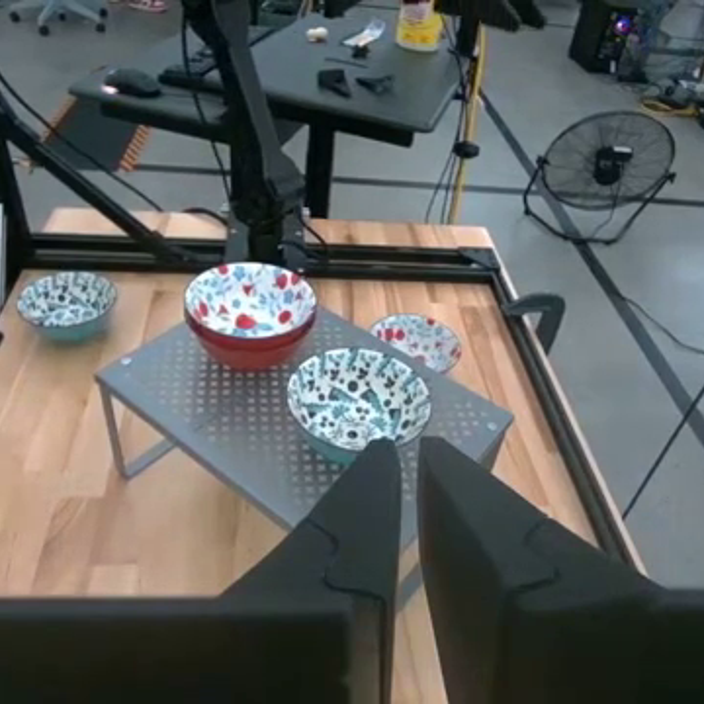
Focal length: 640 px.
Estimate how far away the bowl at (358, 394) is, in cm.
54.6
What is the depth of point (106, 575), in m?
0.595
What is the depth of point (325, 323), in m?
0.678
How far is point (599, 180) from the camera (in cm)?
277.1
